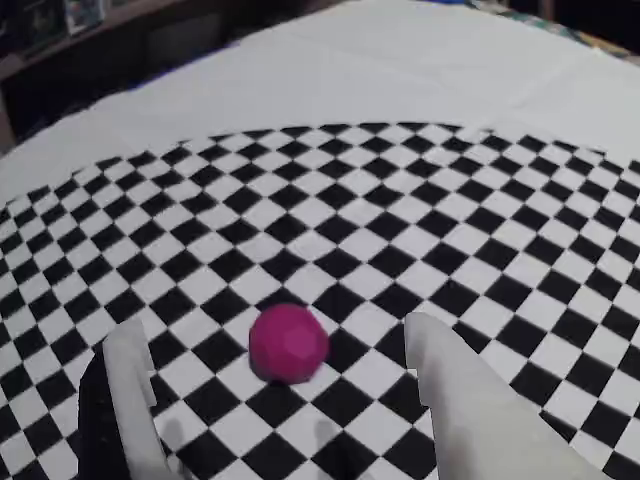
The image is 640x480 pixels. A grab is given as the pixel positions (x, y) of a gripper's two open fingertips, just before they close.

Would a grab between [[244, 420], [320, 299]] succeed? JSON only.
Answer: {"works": true}

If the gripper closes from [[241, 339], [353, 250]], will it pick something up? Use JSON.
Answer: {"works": false, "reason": "slips"}

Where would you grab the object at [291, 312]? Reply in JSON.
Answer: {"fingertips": [[229, 370], [354, 348]]}

